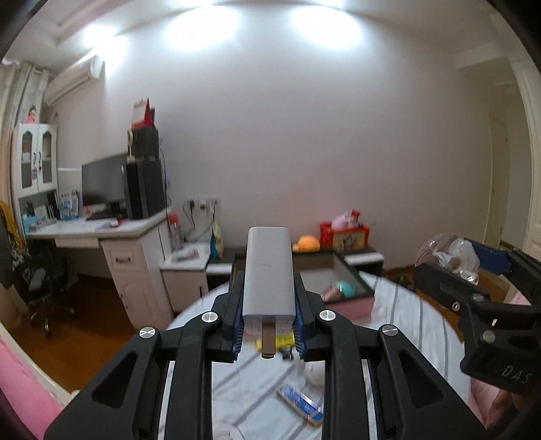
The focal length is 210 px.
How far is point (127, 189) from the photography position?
1052 millimetres

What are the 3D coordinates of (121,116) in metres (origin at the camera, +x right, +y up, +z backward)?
(-1.172, 0.864, -1.232)

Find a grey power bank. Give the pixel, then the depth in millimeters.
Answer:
[268,271], 94 millimeters

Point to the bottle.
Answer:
(446, 254)

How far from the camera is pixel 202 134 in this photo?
1.329m

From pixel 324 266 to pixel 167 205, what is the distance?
1.270m

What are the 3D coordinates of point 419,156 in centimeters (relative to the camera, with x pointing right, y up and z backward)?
(140.6, 60.7, -144.6)

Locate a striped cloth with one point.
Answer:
[399,325]

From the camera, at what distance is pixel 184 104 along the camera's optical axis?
4.134ft

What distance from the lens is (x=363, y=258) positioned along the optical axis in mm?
1257

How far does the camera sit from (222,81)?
4.057ft

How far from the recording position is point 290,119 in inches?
52.71

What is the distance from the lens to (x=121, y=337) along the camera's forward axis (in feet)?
3.288

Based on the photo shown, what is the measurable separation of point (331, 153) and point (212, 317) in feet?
5.027

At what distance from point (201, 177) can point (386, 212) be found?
150.2 cm

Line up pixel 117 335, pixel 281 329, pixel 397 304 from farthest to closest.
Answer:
1. pixel 117 335
2. pixel 397 304
3. pixel 281 329

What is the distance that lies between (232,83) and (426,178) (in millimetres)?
1870

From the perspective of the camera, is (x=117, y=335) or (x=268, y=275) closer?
(x=268, y=275)

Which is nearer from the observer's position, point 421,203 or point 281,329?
point 281,329

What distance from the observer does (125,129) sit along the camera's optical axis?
126.5 centimetres

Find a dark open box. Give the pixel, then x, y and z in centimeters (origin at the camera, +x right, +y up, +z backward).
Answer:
[342,278], at (19.1, -13.7, -48.2)
